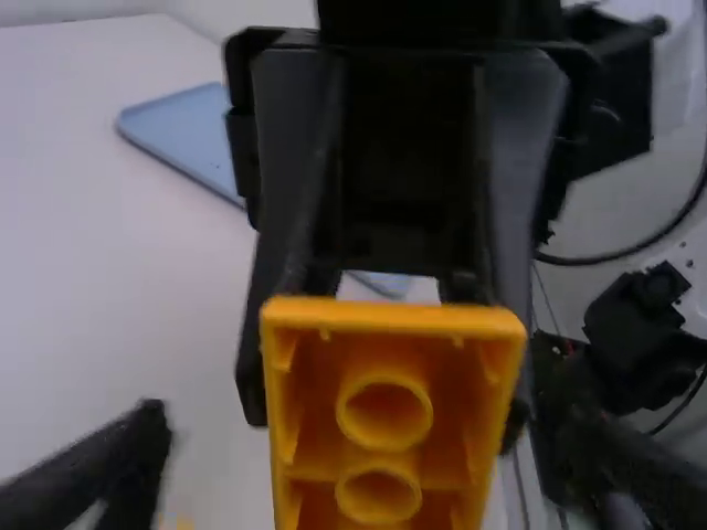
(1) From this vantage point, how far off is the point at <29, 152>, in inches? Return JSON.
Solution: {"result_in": 14.6}
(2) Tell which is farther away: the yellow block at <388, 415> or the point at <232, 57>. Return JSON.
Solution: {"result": "point at <232, 57>"}
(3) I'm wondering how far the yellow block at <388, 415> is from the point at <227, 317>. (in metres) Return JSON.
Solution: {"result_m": 0.323}
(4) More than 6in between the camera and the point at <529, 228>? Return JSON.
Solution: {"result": false}
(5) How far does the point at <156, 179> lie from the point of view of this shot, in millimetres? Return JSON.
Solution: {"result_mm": 433}
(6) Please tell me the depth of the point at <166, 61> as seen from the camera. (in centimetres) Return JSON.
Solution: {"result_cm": 64.0}
